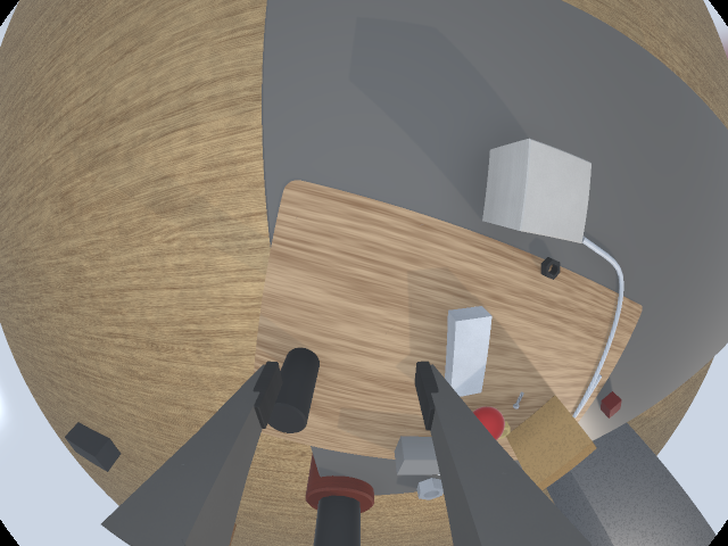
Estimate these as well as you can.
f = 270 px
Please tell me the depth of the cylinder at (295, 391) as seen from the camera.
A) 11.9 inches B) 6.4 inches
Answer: B)
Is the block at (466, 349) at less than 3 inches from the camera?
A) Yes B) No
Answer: B)
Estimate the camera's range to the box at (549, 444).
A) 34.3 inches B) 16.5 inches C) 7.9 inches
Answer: C)
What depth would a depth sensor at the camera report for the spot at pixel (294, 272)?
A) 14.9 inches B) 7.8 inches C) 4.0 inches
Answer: B)
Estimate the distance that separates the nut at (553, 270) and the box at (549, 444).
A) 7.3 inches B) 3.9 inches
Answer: A)
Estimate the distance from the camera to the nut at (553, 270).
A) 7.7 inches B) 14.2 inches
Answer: A)
